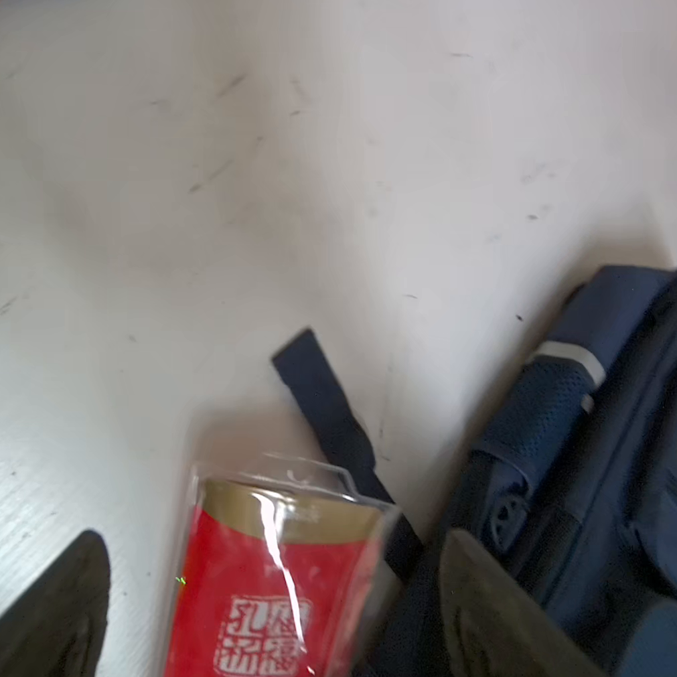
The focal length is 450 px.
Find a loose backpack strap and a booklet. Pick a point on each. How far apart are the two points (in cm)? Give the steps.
Loose backpack strap: at (323, 404), depth ≈ 22.7 cm
Booklet: at (262, 599), depth ≈ 17.5 cm
Offset across the image ≈ 6.7 cm
Depth offset = 22.7 - 17.5 = 5.2 cm
Total distance = √(offset across the image² + depth offset²) = √(6.7² + 5.2²) = 8.5 cm
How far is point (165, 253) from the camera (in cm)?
18.1
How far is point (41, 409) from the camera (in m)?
0.167
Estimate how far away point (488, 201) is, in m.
0.268
